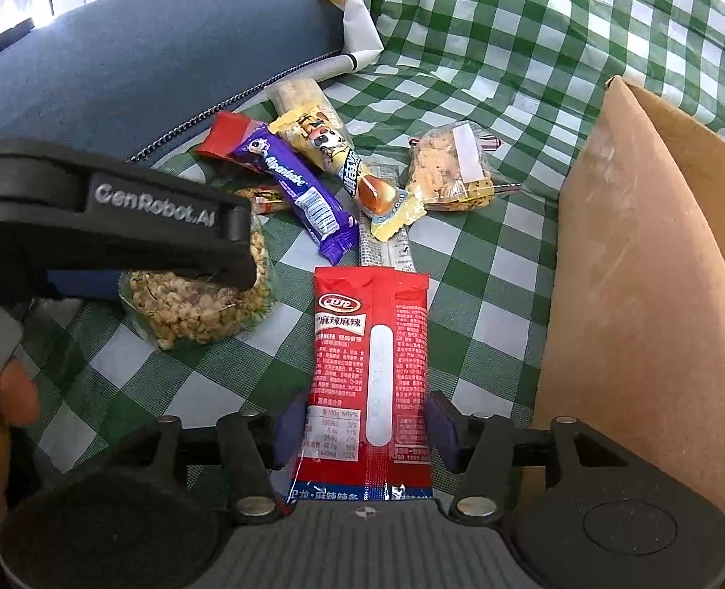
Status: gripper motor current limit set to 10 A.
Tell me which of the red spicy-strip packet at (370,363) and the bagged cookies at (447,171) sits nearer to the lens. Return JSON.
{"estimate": "red spicy-strip packet"}
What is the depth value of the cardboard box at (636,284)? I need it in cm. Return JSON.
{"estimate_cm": 11.8}
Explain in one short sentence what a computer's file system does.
It organises how files are stored and found on a storage device.
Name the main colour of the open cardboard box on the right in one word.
Brown
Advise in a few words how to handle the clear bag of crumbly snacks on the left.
Grip gently to avoid crushing it.
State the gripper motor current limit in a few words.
10 A
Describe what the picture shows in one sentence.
A black gripper is positioned over a packaged snack on a checked cloth, with more wrapped snacks behind it and an open cardboard box on the right.
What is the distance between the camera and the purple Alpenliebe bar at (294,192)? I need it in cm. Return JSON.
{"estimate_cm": 23.5}
